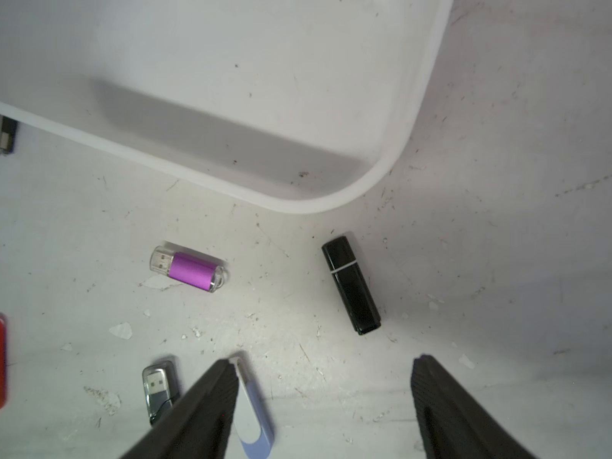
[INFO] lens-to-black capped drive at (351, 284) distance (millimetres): 161
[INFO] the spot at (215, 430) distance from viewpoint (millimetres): 83
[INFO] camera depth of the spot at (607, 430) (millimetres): 138
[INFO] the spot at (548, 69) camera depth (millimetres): 153
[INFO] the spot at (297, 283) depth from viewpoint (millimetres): 176
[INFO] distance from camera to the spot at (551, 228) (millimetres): 148
